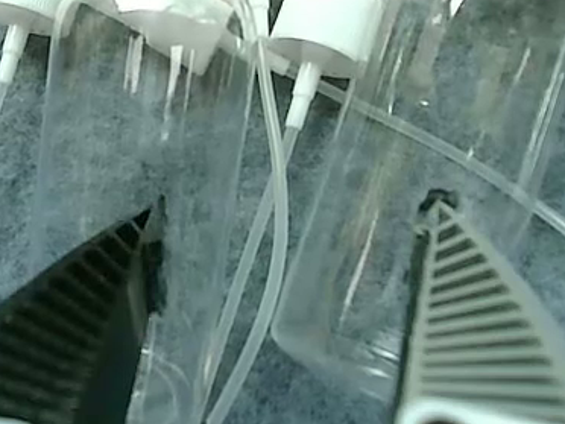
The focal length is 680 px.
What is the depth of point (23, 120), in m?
0.18
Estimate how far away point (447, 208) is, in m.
0.12
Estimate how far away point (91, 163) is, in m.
0.18
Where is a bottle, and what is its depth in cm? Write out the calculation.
Location: (460, 91)
Edge pixels: (354, 95), (546, 157)
Size in pixels = sqrt((546 - 354)^2 + (157 - 95)^2) = 202 px
Physical size ≈ 4.6 cm
Depth = focal length * physical size / size in pixels = 680 * 4.6 / 202 = 15.5 cm
